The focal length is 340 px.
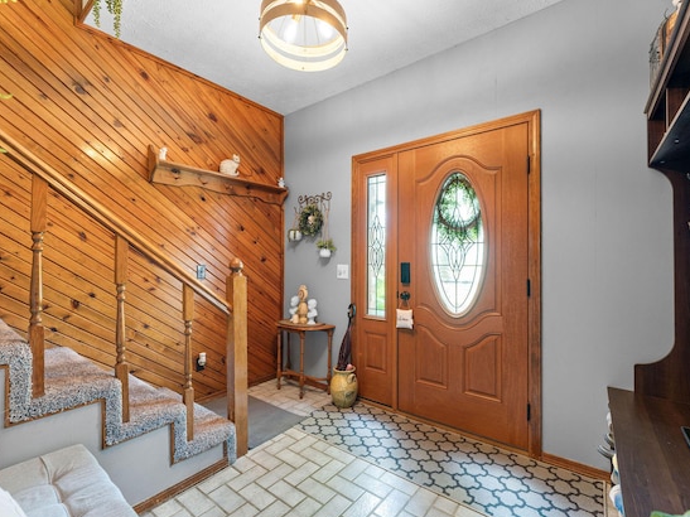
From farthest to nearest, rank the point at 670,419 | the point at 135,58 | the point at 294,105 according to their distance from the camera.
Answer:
the point at 294,105 > the point at 135,58 > the point at 670,419

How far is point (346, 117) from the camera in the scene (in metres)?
3.32

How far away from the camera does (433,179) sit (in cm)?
270

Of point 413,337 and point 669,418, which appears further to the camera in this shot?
point 413,337

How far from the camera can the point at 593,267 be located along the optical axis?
203 centimetres

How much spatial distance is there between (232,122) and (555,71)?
9.25 ft

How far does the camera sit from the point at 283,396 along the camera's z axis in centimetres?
327

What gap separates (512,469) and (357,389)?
139 cm

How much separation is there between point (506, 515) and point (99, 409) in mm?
2113

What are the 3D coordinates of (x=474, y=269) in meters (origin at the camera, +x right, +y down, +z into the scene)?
(0.98, 0.08, 2.50)

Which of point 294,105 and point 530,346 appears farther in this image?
point 294,105

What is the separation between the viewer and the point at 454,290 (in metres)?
2.59

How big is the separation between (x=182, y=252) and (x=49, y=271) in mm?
897

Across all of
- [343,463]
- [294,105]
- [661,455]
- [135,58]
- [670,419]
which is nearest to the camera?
[661,455]

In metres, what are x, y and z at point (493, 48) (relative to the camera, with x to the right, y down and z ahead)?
(1.08, -1.52, 2.42)

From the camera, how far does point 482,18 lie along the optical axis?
231 cm

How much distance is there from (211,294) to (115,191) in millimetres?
1339

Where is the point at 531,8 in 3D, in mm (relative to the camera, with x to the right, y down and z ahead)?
(1243, -1662, 2207)

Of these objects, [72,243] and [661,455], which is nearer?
[661,455]

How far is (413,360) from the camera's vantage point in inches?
110

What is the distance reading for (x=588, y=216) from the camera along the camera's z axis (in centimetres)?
204

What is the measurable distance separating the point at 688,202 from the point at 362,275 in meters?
2.23

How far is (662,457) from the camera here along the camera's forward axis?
3.67ft
